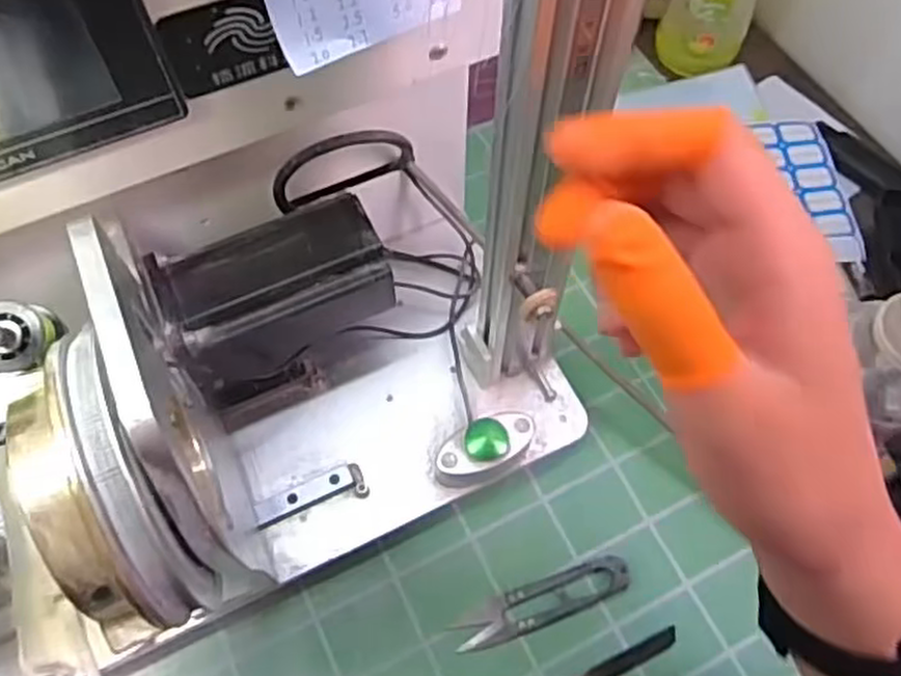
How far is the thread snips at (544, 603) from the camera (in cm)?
42.4
